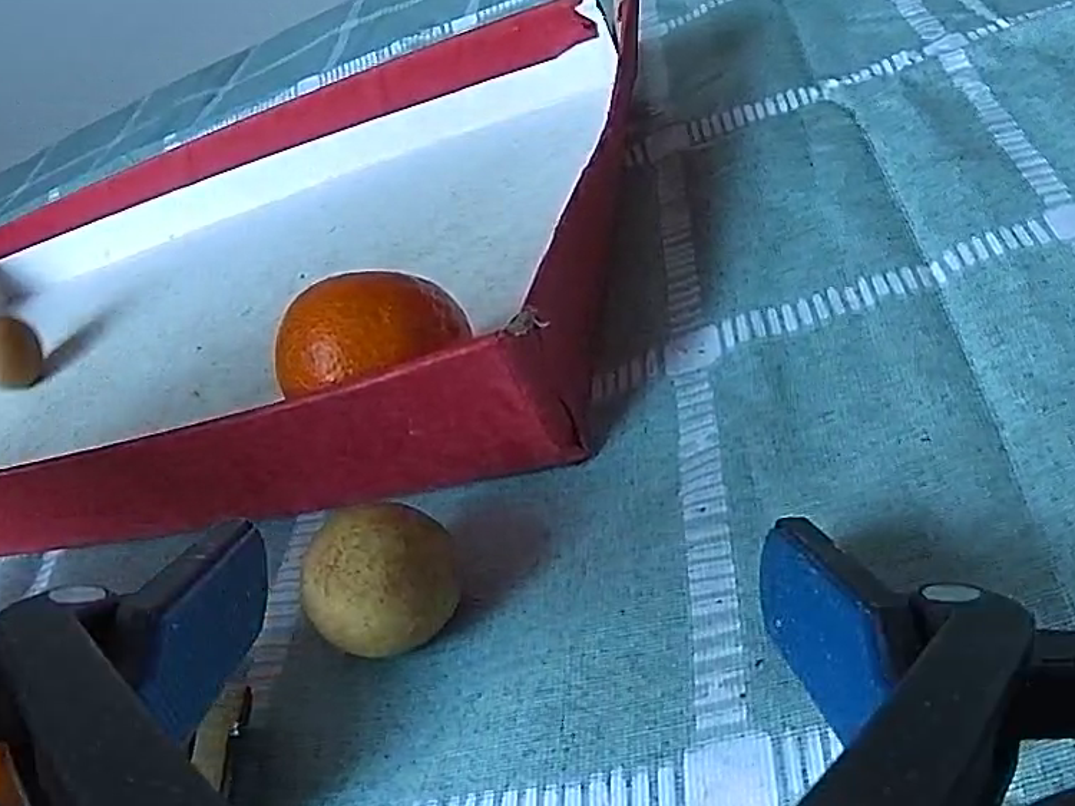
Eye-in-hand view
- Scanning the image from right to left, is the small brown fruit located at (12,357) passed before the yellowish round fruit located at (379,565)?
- No
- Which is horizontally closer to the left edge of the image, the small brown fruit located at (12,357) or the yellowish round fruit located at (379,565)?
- The small brown fruit
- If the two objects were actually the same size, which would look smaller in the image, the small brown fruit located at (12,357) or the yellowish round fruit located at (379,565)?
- The small brown fruit
